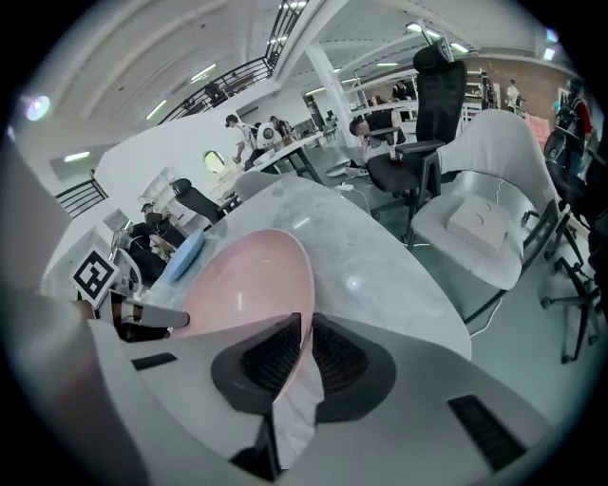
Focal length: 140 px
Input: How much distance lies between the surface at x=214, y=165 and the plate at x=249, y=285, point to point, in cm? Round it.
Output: Approximately 386cm.
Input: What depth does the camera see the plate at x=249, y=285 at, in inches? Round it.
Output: Approximately 7in.
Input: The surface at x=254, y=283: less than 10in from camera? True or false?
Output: True.
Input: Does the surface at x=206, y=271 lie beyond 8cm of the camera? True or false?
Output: True.
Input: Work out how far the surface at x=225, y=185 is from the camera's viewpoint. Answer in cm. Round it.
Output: Approximately 292cm.
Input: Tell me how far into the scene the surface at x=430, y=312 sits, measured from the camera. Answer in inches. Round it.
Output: Approximately 4in.
